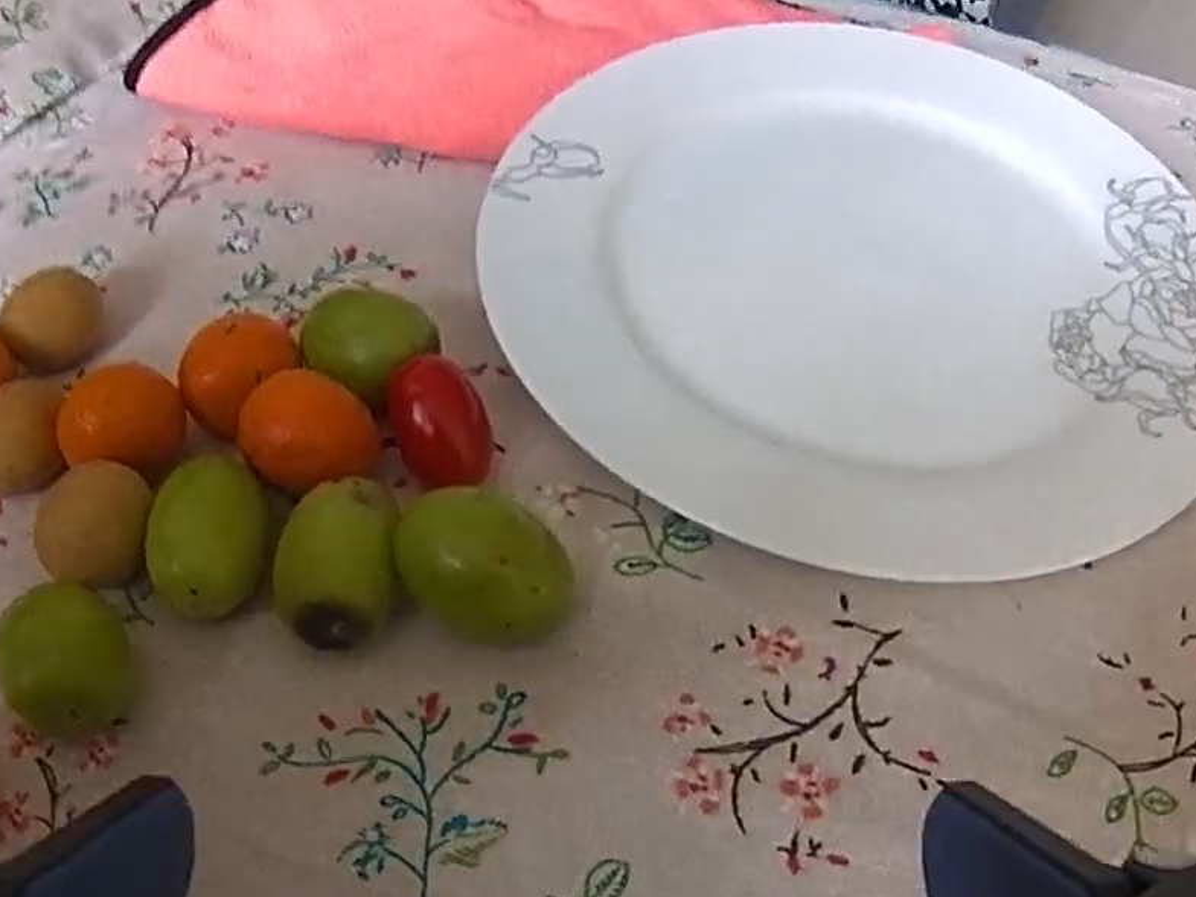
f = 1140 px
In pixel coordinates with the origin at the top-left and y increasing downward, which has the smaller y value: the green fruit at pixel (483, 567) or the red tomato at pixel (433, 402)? The red tomato
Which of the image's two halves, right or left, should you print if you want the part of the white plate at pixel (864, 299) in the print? Right
